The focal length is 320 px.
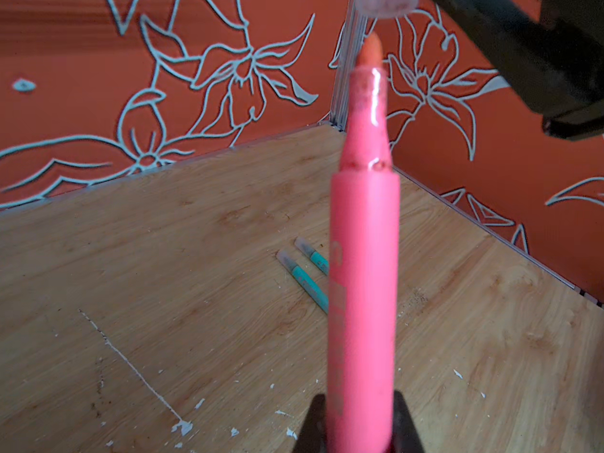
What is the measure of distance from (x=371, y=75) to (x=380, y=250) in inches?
1.29

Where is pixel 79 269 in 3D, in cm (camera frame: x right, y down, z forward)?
(-25.8, 4.7, 43.0)

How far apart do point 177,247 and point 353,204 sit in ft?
1.45

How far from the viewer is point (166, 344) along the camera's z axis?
37.2cm

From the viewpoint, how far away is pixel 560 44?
0.269 ft

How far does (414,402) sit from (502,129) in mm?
493

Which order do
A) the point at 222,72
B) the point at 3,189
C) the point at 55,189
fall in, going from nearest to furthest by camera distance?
the point at 3,189 < the point at 55,189 < the point at 222,72

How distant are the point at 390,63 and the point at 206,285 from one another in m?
0.58

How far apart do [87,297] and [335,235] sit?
0.42m

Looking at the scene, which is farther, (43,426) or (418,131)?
(418,131)

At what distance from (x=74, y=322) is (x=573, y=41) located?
45.7 centimetres

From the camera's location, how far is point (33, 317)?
0.38 meters

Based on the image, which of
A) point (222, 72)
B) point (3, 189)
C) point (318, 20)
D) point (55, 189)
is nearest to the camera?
point (3, 189)

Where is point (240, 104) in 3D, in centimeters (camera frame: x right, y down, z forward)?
(-11.3, -22.2, 65.6)

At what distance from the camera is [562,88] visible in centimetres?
8.4

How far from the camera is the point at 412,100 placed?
2.254ft

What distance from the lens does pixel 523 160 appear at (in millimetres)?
556

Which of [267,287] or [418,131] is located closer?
[267,287]

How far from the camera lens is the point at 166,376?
13.72 inches

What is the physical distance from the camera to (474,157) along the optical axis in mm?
624

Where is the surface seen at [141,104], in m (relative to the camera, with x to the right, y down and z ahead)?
(-0.240, -0.176, 0.545)

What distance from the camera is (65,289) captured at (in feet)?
1.34

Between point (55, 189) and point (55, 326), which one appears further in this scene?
point (55, 189)
